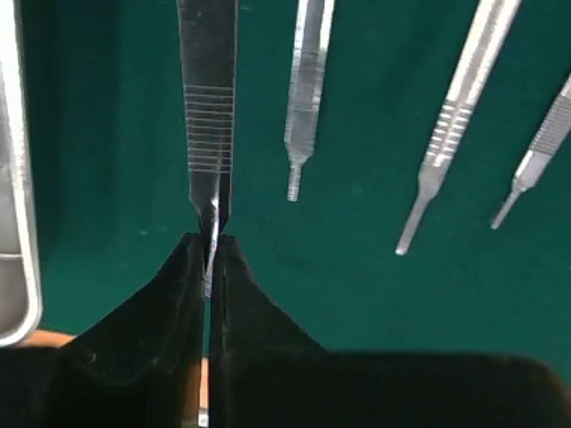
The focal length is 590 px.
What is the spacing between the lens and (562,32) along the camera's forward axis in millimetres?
185

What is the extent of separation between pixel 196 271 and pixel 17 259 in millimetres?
149

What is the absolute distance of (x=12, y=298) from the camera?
0.713 ft

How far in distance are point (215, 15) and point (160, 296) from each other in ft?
0.164

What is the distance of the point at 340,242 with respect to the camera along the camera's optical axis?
23.1 cm

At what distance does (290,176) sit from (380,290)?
0.215ft

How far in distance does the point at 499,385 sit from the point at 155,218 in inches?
7.92

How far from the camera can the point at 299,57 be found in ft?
0.621

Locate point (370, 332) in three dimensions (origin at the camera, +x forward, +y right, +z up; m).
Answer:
(0.258, 0.036, -0.051)

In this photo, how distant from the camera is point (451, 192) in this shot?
219mm

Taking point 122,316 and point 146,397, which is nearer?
point 146,397

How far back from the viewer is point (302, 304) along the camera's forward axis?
0.249 metres

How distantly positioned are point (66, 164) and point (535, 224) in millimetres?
177

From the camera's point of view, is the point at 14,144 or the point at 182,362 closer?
the point at 182,362

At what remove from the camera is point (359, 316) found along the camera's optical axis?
253 millimetres

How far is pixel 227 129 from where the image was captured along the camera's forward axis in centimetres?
11.7

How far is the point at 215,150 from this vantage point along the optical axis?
0.121 metres

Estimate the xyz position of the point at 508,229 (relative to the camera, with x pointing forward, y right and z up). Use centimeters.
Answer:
(22.8, 8.3, -0.5)

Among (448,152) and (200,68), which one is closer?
(200,68)

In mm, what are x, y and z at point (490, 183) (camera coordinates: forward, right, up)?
(217, 73, 11)

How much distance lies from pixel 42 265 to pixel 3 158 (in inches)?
2.01

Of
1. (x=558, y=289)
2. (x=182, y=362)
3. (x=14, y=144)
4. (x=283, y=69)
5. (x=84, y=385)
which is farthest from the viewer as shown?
(x=558, y=289)

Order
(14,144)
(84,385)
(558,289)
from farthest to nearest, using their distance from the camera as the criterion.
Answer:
(558,289), (14,144), (84,385)
